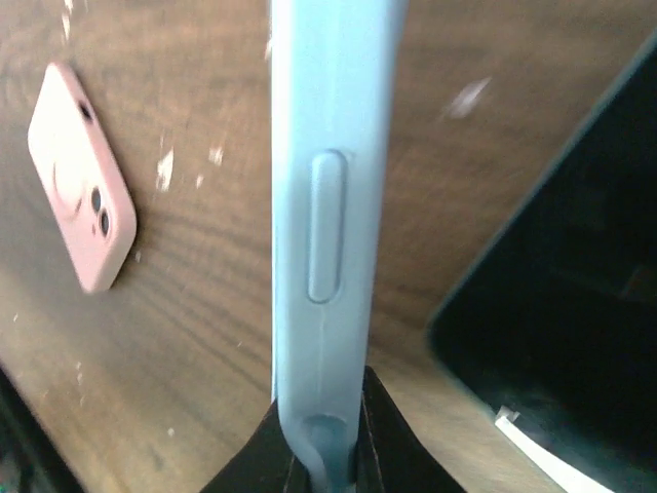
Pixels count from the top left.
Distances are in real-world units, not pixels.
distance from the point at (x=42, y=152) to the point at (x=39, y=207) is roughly 0.06 m
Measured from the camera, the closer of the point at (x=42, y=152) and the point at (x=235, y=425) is the point at (x=235, y=425).
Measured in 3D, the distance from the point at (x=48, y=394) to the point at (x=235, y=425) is 0.24 m.
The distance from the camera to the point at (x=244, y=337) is 0.18 m.
